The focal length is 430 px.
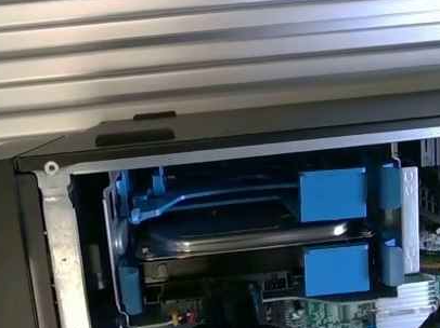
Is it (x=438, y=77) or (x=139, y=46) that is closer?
(x=139, y=46)

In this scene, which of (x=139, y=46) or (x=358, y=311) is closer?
(x=139, y=46)

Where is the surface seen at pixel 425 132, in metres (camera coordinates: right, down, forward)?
(0.074, -0.012, 0.157)

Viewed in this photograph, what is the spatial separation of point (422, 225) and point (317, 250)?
185 mm

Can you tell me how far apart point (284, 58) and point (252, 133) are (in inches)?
7.15

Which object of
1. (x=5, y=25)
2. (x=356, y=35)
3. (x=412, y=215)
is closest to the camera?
(x=412, y=215)

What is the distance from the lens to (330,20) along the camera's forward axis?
1.047 feet

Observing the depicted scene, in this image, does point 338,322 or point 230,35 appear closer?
point 230,35

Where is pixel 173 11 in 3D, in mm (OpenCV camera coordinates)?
(-34, -113, 306)

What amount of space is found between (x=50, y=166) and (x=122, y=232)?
0.048 m

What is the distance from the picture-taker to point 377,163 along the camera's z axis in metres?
0.170

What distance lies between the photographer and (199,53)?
0.314 metres

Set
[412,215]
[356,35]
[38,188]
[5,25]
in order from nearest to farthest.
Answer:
1. [38,188]
2. [412,215]
3. [5,25]
4. [356,35]

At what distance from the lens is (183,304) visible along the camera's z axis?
0.167 meters

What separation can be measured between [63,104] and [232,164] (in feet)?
0.538

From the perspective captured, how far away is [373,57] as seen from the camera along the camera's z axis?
328 millimetres

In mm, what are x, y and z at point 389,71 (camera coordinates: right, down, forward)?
(130, -71, 331)

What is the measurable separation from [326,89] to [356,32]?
0.158 ft

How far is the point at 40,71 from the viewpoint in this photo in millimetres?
304

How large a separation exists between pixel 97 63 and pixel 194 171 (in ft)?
0.489

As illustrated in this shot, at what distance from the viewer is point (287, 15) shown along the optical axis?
0.315 metres

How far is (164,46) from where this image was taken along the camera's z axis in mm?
310

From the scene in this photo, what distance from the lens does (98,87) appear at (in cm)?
31.1
